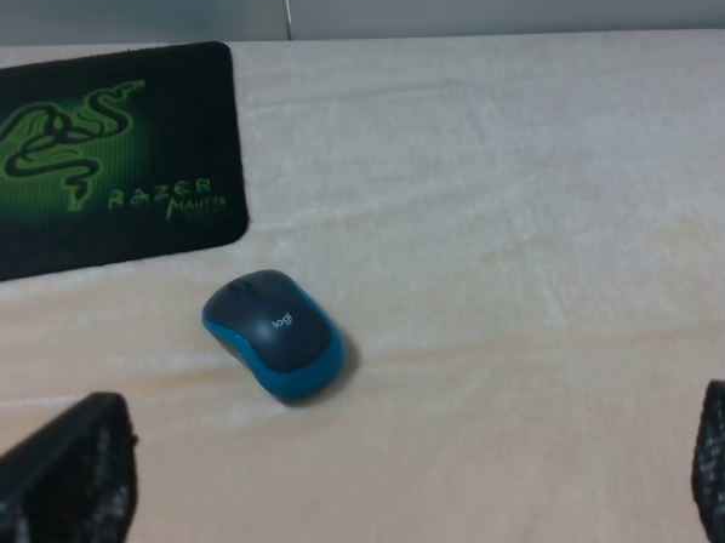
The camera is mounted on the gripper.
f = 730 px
the mouse near (262, 315) left-right offset: left by 7.1 cm
